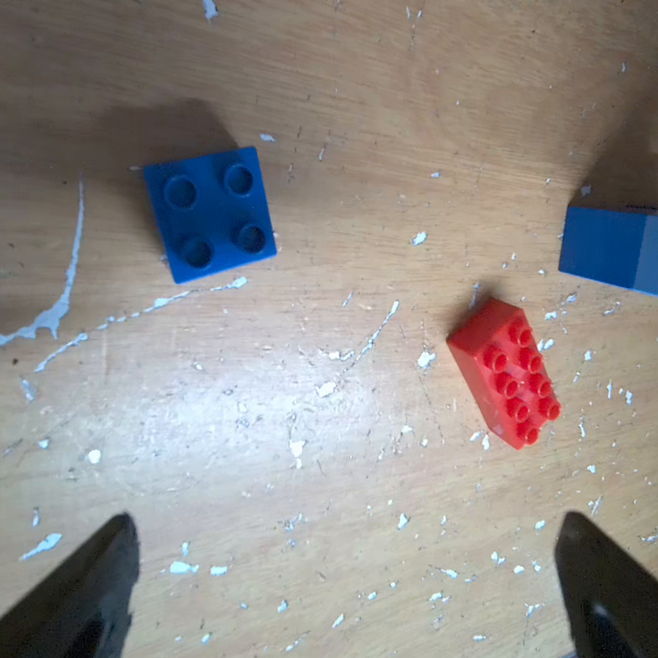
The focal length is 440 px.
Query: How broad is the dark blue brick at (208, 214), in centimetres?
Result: about 3.1 centimeters
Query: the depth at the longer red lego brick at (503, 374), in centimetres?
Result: about 20.2 centimeters
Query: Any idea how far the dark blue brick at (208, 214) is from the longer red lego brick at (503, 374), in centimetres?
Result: about 14.8 centimeters
